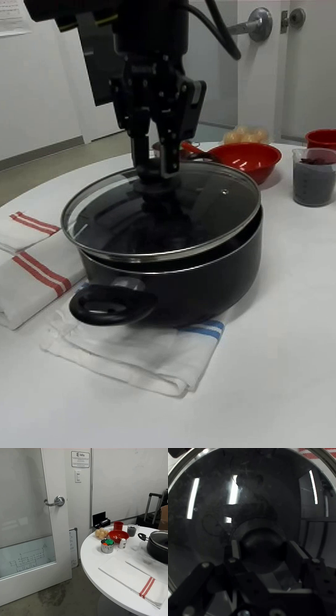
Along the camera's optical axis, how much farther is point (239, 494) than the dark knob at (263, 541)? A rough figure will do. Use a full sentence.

Depth-wise, point (239, 494) exceeds the dark knob at (263, 541) by 44 mm.

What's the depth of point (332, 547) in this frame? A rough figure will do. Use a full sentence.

Point (332, 547) lies at roughly 232 mm from the camera.

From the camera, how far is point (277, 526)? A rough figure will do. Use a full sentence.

The camera is separated from point (277, 526) by 182 mm.

